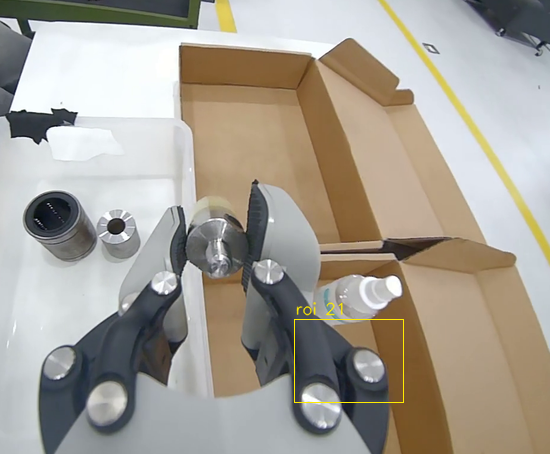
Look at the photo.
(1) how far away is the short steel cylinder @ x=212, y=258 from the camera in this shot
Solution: ~4.1 inches
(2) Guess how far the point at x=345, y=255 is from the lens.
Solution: ~12.4 inches
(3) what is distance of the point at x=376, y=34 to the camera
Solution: ~77.4 inches
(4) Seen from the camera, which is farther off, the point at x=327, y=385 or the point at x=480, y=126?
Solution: the point at x=480, y=126
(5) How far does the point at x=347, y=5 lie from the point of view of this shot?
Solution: ~80.4 inches
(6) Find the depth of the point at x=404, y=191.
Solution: ~17.6 inches
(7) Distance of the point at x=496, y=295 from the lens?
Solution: ~17.6 inches
